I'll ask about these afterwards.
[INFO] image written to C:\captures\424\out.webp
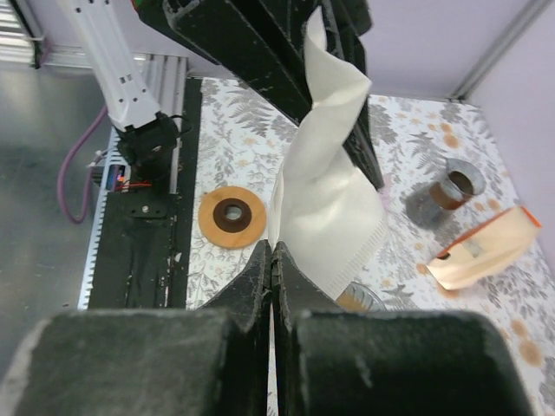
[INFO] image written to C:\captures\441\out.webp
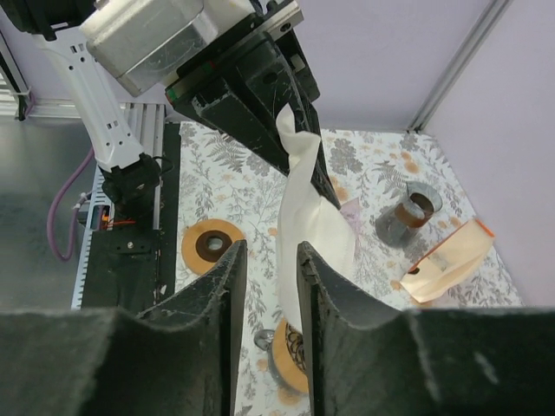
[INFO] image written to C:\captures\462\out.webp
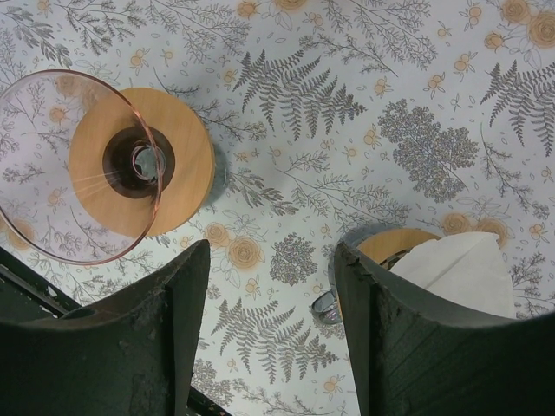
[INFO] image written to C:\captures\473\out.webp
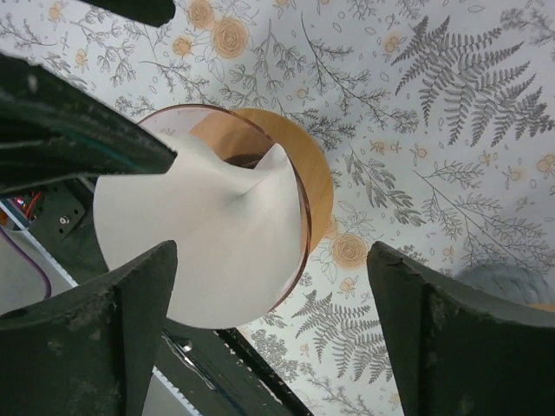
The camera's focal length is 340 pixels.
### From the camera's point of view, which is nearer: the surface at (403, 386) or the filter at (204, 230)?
surface at (403, 386)

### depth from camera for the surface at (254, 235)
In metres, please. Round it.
0.16

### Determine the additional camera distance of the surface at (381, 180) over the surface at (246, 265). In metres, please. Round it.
0.19

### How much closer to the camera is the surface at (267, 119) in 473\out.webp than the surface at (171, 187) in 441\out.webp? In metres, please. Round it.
0.48

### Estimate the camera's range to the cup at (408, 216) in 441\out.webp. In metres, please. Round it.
0.66

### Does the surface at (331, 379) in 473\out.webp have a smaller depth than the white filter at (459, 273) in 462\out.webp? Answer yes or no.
No.

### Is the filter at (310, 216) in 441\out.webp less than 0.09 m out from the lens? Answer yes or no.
No.

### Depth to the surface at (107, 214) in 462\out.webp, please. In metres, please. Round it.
0.27

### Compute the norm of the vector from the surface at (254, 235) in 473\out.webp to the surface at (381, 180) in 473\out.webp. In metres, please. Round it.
0.23

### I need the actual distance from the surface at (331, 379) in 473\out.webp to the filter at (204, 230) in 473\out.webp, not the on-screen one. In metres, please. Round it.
0.34

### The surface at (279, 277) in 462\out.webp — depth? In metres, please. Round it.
0.41

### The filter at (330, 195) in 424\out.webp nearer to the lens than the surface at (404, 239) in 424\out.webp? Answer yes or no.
Yes.

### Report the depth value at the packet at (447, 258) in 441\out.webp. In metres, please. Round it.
0.62

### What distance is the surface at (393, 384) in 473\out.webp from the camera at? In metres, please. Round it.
0.40

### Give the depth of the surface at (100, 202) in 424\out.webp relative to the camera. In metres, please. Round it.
0.58

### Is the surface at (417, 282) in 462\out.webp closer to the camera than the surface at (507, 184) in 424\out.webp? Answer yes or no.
Yes.

